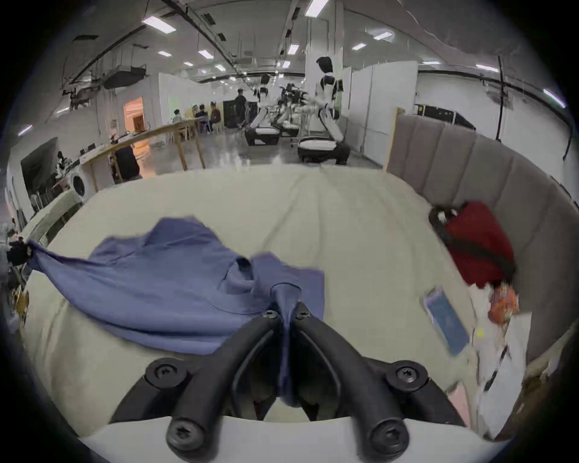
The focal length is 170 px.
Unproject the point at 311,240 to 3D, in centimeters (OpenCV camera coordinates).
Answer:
(4.4, 1.8, 34.1)

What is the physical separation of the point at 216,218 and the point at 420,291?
0.47m

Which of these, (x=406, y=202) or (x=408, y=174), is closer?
(x=406, y=202)

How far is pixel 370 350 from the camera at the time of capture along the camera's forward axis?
0.573 ft

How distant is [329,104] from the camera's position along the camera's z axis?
167.0 cm

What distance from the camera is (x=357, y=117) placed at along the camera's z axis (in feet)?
8.57

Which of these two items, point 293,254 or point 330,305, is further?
point 293,254

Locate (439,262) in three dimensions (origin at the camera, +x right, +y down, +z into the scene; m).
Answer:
(0.341, 0.070, 0.288)

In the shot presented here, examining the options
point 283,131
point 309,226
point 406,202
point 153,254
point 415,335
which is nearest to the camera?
point 415,335

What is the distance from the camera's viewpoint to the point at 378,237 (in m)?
0.35

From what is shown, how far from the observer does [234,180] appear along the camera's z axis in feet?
1.91

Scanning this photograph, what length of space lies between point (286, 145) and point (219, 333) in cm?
350.4

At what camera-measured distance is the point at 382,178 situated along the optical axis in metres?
0.65

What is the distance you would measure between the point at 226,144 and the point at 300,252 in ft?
13.27

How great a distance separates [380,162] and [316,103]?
4.499ft

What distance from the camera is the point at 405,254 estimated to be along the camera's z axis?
1.018 feet

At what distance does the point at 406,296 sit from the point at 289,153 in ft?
9.23

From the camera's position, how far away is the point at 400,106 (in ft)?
5.17

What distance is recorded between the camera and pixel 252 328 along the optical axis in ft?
0.26

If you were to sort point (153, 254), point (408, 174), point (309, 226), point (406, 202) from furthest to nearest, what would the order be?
1. point (408, 174)
2. point (406, 202)
3. point (309, 226)
4. point (153, 254)

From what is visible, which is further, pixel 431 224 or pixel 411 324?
pixel 431 224

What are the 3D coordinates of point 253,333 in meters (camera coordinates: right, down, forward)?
(-0.018, 0.052, 0.076)

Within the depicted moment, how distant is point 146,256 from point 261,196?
0.34 m
